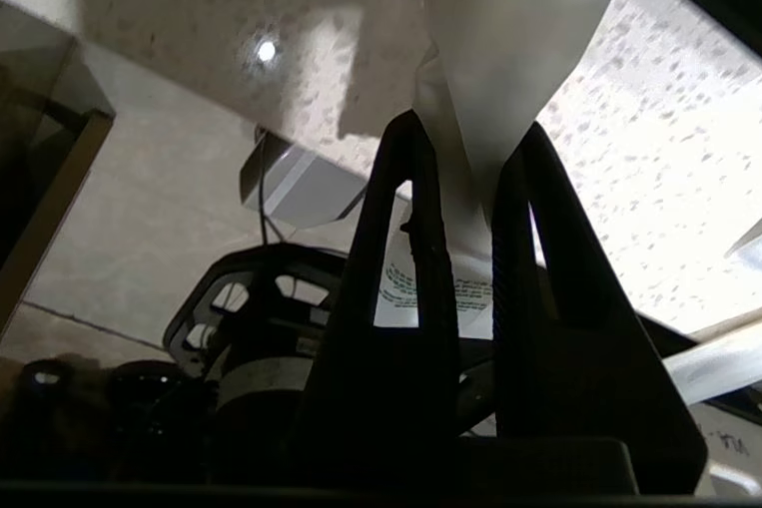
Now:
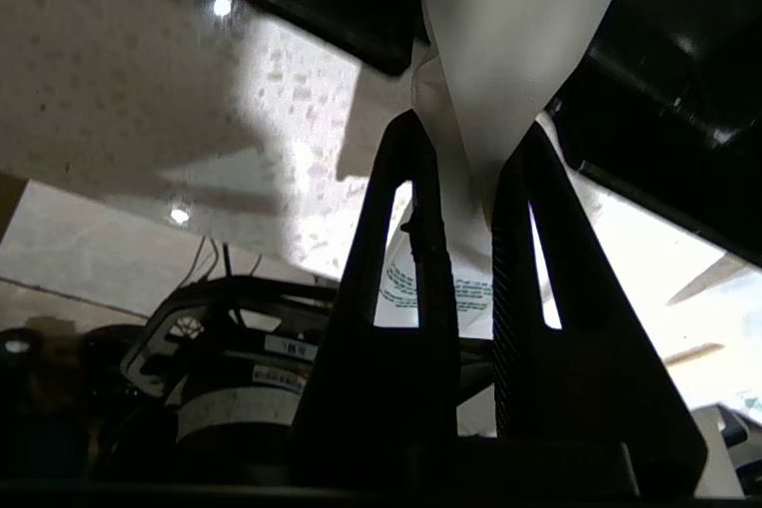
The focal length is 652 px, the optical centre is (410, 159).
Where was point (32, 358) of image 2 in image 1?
[60, 392]
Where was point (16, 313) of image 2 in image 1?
[48, 344]
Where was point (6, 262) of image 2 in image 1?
[43, 291]
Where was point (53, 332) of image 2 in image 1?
[82, 367]
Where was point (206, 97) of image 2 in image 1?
out of view
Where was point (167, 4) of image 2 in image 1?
out of view
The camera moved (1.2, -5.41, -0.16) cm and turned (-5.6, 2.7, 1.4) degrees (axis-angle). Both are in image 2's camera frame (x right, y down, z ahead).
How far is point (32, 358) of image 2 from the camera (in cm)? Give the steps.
In image 1: (60, 392)
Lens distortion: small
Without the rotation = (60, 392) rotated by (5.6, -2.7, -1.4) degrees = (36, 336)
Parallax in y = 336 - 358 = -22 px
Pixels from centre = 336 - 159 = 177 px
Depth = (focal length * move down - pixels from centre * move ahead) / parallax = (652 * (-5.41) - 177 * (-0.16)) / (-22) = (-3527.32 - (-28.32)) / (-22) = -3499 / (-22) = 159.0 cm
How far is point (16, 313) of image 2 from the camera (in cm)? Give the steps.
In image 1: (48, 344)
Lens distortion: small
Without the rotation = (48, 344) rotated by (5.6, -2.7, -1.4) degrees = (20, 290)
Parallax in y = 290 - 313 = -23 px
Pixels from centre = 290 - 159 = 131 px
Depth = (focal length * move down - pixels from centre * move ahead) / parallax = (652 * (-5.41) - 131 * (-0.16)) / (-23) = (-3527.32 - (-20.96)) / (-23) = -3506.36 / (-23) = 152.5 cm
